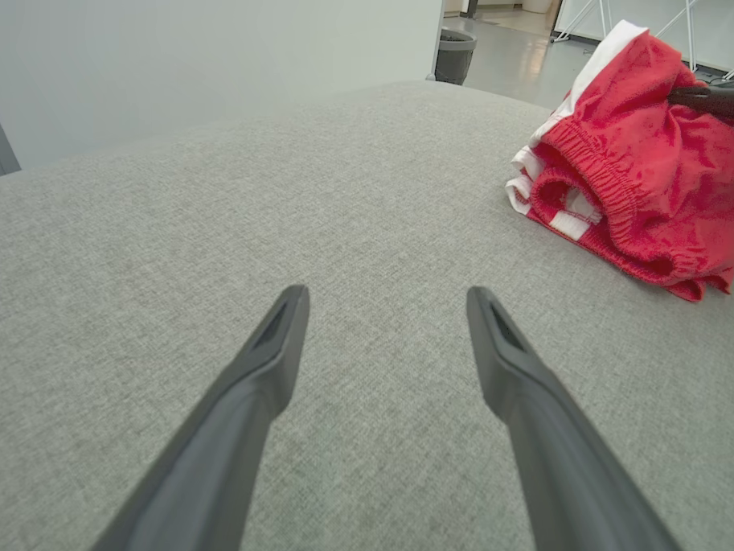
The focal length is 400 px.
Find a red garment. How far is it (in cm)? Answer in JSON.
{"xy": [674, 187], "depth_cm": 22.9}
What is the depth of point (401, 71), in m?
0.990
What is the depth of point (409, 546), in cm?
11.4
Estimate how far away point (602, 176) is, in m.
0.223
